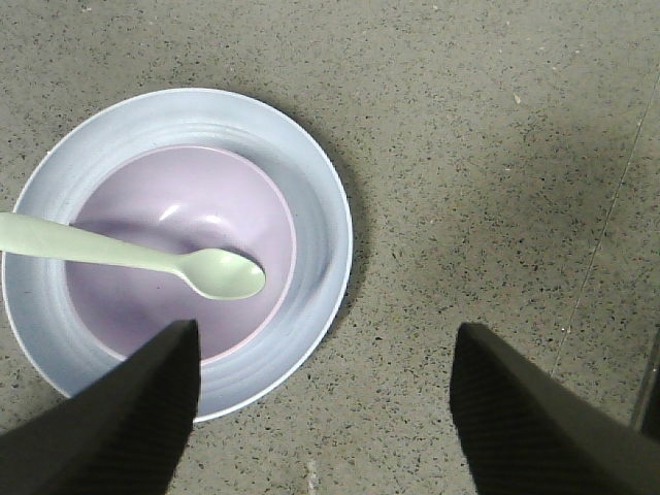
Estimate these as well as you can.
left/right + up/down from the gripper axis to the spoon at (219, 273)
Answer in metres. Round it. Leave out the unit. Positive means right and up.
(-0.07, -0.08)

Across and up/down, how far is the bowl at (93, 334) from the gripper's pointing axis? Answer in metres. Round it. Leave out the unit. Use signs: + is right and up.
(-0.13, -0.09)

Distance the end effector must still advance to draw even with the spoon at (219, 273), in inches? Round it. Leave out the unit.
8

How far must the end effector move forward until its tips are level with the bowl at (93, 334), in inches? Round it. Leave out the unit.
6

